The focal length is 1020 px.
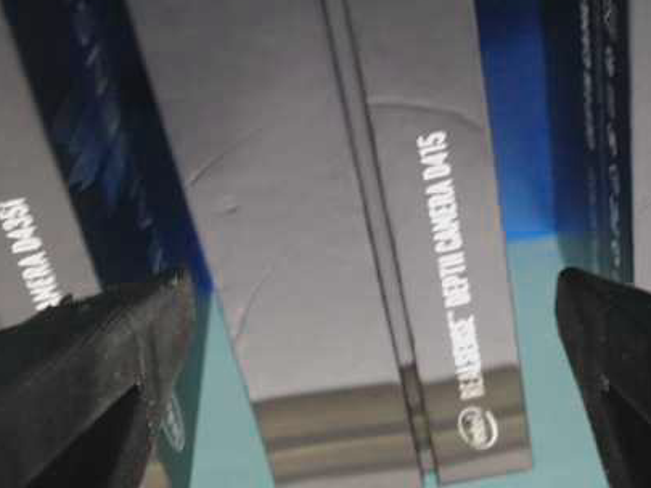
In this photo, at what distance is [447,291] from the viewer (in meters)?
0.191

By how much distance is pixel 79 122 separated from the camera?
19.6 centimetres

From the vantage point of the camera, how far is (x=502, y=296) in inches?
7.57

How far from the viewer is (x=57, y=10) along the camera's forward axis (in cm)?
19.4

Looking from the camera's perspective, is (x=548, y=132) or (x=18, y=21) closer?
(x=18, y=21)

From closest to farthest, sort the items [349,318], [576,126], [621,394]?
[621,394] < [349,318] < [576,126]

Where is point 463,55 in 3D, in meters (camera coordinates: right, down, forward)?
(0.023, -0.031, 0.168)

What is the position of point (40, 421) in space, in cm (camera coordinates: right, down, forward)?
(-3.1, 1.9, 11.2)

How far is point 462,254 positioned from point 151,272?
0.077m

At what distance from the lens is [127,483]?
14.2 centimetres

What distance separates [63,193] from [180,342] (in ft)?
0.124

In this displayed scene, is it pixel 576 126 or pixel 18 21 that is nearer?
pixel 18 21

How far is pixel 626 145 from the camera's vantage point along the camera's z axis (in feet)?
0.588

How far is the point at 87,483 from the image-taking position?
13.6cm

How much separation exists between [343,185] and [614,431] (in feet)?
0.218

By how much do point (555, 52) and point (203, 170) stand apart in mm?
103

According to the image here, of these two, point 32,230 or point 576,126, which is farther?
point 576,126

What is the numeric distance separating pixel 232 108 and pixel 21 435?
0.259 feet

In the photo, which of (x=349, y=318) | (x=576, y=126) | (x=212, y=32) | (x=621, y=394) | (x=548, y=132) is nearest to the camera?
(x=621, y=394)

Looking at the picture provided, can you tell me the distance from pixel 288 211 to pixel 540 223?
0.122 m

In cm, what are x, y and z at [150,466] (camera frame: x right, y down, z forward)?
(-3.6, 4.6, 21.3)

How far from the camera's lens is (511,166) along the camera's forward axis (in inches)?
10.83

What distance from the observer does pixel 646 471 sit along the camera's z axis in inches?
5.16
